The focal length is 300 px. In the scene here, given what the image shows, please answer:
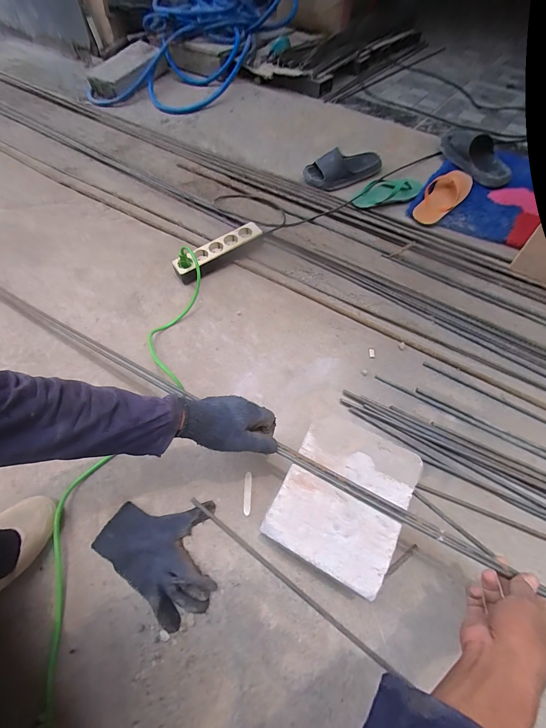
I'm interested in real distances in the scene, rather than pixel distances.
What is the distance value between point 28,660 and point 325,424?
1.669 ft

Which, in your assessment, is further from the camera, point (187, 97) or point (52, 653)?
point (187, 97)

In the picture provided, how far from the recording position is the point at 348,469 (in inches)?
17.17

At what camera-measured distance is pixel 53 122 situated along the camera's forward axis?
144.8 centimetres

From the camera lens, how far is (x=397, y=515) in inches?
15.71

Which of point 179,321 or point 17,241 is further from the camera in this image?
point 17,241

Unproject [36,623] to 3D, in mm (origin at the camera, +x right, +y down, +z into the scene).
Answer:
(-327, 359, 419)

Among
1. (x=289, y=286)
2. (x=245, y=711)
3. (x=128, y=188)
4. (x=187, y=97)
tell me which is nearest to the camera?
(x=245, y=711)

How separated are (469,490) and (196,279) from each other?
0.72m

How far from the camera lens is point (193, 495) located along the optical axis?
0.51 m

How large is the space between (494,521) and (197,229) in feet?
3.14

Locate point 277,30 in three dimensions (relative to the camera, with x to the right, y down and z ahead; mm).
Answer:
(24, -1679, 1524)

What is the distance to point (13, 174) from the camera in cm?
108.8

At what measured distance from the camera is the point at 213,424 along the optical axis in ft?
1.26

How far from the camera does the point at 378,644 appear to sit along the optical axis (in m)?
0.41

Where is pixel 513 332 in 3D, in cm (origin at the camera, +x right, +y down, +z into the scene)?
(57.1, -7.5, 71.9)

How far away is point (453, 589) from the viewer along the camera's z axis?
0.45m

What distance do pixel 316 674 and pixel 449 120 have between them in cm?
186.2

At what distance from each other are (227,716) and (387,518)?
31.2cm

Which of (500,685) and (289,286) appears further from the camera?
(289,286)

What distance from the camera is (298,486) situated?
0.42 meters

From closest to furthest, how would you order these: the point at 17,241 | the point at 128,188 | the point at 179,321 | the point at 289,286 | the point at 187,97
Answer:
the point at 179,321 < the point at 289,286 < the point at 17,241 < the point at 128,188 < the point at 187,97

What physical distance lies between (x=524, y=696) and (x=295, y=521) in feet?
0.79
